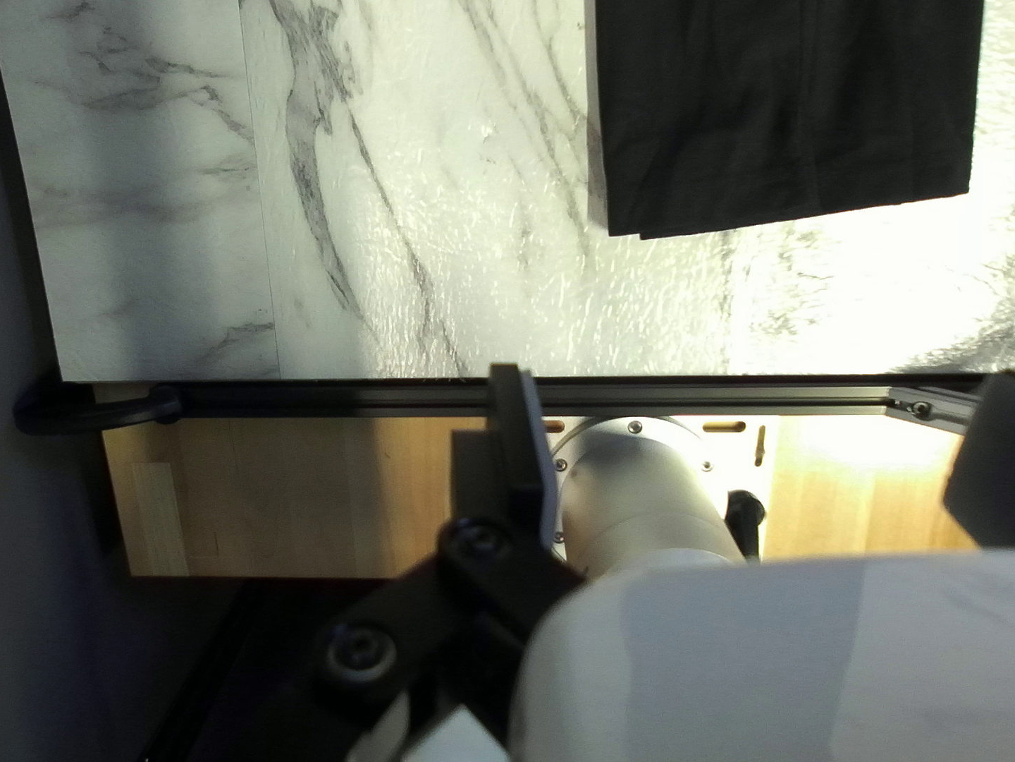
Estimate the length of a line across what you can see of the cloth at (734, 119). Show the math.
Actual size ≈ 20.2 cm
Opposite edges: (600, 119), (973, 119)
Size in the image = 973 − 600 = 373 px
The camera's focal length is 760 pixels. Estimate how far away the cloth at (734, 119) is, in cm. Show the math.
Distance from the camera = focal length × actual size / size in the image = 760 × 20.2 / 373 = 41.2 cm
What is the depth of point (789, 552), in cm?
53.9
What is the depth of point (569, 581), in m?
0.090
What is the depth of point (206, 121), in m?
0.471
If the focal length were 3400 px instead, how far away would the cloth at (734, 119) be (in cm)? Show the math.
Distance from the camera = focal length × actual size / size in the image = 3400 × 20.2 / 373 = 184.1 cm
